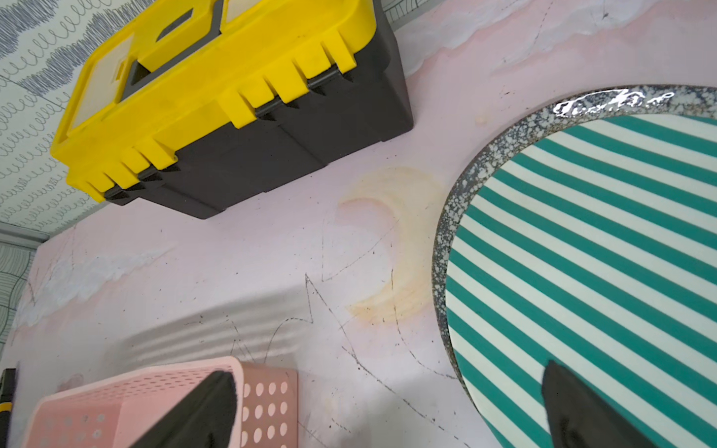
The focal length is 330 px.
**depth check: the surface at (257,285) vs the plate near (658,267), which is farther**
Farther: the surface at (257,285)

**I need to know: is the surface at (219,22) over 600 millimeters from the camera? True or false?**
false

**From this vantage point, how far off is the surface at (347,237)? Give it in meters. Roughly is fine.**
0.36 meters.

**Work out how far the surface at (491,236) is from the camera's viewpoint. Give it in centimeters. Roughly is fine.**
Depth: 27 centimeters.

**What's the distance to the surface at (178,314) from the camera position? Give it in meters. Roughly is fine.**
Estimated at 0.45 meters.

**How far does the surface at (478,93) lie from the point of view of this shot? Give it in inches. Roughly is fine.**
It's 13 inches away.

